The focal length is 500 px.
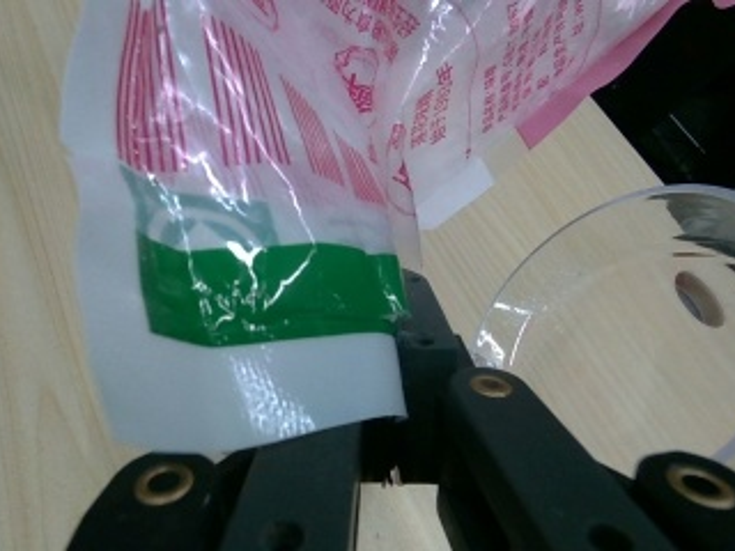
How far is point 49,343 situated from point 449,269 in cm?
22.0

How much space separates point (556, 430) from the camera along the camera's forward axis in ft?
0.211

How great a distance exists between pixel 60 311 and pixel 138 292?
0.170 m

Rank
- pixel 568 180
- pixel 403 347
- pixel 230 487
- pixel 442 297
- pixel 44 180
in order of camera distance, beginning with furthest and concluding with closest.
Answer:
pixel 568 180 > pixel 442 297 > pixel 44 180 > pixel 403 347 > pixel 230 487

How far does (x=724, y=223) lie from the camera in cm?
11.6

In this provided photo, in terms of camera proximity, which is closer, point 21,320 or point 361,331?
point 361,331

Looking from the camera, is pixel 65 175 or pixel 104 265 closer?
pixel 104 265

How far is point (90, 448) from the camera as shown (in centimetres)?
18.5

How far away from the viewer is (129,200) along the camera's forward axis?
0.068 metres

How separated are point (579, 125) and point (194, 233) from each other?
49.6 centimetres

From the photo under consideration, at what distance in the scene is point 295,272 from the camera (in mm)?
73

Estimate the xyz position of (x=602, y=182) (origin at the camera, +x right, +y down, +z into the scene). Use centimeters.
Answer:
(20.6, -8.2, 45.1)

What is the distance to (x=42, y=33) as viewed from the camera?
27.5cm

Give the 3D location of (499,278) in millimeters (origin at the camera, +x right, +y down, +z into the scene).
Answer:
(85, 2, 331)

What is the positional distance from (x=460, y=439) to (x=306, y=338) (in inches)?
1.00

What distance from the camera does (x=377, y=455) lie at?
3.12 inches

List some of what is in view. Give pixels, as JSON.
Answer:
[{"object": "green band", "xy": [265, 295]}]

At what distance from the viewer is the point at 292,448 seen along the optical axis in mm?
63
